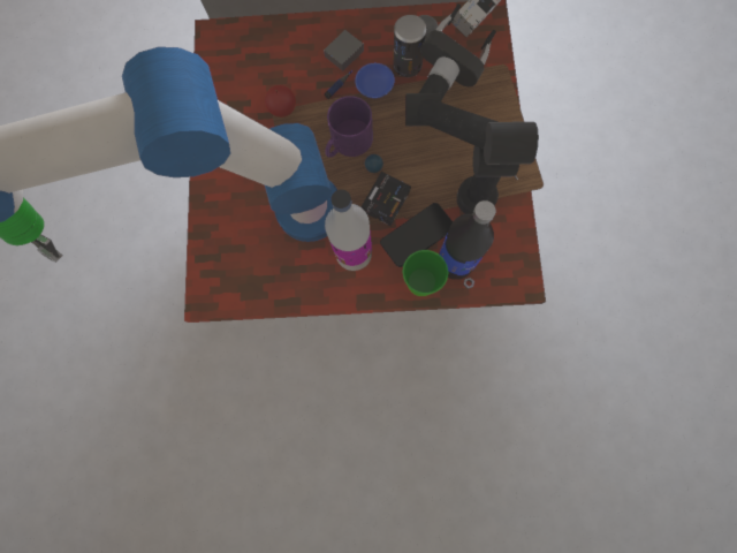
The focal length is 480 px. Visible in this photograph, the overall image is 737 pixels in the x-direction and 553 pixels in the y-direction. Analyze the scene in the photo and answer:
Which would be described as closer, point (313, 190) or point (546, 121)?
point (313, 190)

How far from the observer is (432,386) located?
184.0cm

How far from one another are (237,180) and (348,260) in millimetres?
332

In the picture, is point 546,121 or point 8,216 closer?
point 8,216

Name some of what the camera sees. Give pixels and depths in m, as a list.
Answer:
- bowl (374, 80): 1.090 m
- bottle (468, 240): 0.779 m
- box (386, 198): 1.002 m
- can (408, 45): 0.987 m

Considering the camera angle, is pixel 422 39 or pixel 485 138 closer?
pixel 485 138

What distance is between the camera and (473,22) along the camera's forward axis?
3.268ft

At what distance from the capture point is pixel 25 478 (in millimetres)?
1816

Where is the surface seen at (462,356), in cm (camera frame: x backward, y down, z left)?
(-186.0, 30.9, -36.2)

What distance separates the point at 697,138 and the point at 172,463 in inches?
97.86

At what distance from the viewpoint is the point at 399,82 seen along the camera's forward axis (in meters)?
1.09

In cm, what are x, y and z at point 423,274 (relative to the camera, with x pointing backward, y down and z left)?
(-98.9, -0.4, -11.2)

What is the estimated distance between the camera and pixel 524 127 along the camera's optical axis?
716 mm

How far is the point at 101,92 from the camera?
2169mm

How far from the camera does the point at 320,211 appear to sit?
963 millimetres

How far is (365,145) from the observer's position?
103.0 centimetres

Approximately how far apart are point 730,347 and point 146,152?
2.11m

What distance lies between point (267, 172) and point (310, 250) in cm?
29.8
